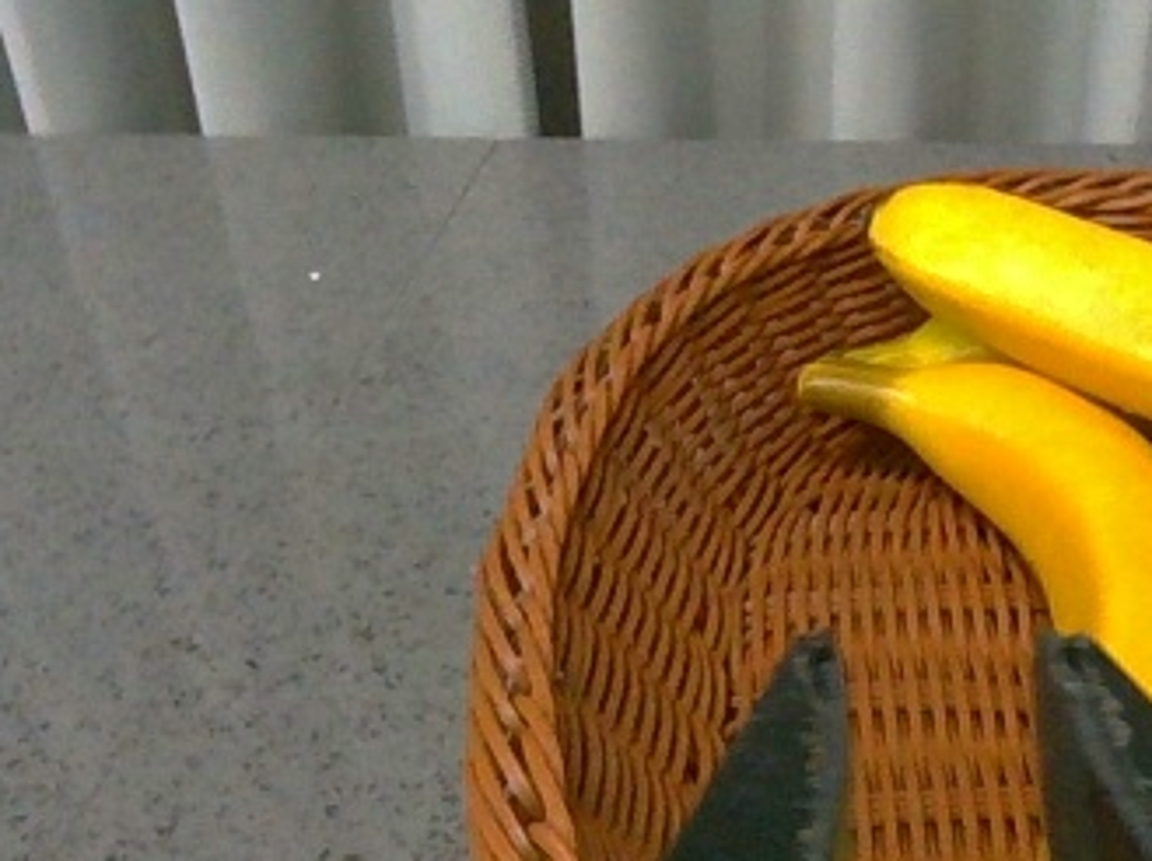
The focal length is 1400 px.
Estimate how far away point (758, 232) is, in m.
0.38
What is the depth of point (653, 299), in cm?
35.2
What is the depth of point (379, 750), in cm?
30.4
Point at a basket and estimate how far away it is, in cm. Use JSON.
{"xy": [691, 519], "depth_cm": 33.6}
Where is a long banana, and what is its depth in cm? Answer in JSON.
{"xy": [1129, 554], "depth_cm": 28.7}
